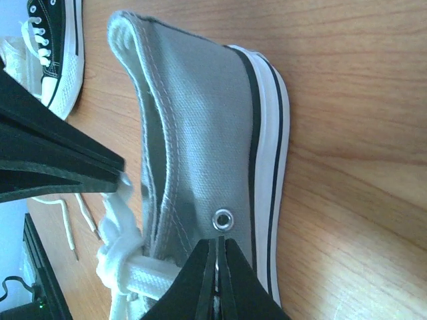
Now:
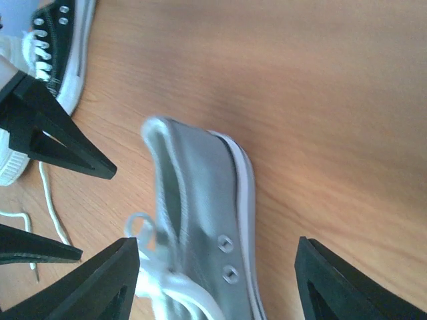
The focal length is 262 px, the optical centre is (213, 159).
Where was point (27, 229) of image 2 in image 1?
[64, 214]
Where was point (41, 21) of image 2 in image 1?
[35, 8]
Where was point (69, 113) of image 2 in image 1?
[75, 95]
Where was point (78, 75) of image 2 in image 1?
[76, 53]
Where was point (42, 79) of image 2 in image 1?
[44, 65]
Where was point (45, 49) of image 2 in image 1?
[42, 35]
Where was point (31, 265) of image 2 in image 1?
[70, 245]
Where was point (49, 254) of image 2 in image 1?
moved
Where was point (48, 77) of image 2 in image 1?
[49, 62]
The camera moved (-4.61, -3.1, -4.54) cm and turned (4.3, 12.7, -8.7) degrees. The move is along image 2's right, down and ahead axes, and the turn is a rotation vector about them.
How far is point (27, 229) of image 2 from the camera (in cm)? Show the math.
In image 1: (64, 214)
Lens distortion: small
With the camera's turn undone = (64, 214) rotated by (-4.3, -12.7, 8.7) degrees = (-40, 214)
Parallax in x = -40 - 27 = -67 px
Pixels from centre = -40 - 213 = -253 px
Depth = (focal length * move right - pixels from centre * move ahead) / parallax = (262 * (-4.61) - (-253) * (-4.54)) / (-67) = (-1207.82 - 1148.62) / (-67) = -2356.44 / (-67) = 35.2 cm
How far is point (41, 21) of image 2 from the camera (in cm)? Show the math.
In image 1: (35, 8)
Lens distortion: small
With the camera's turn undone = (35, 8) rotated by (-4.3, -12.7, 8.7) degrees = (-24, -25)
Parallax in x = -24 - 41 = -65 px
Pixels from centre = -24 - 213 = -237 px
Depth = (focal length * move right - pixels from centre * move ahead) / parallax = (262 * (-4.61) - (-237) * (-4.54)) / (-65) = (-1207.82 - 1075.98) / (-65) = -2283.8 / (-65) = 35.1 cm
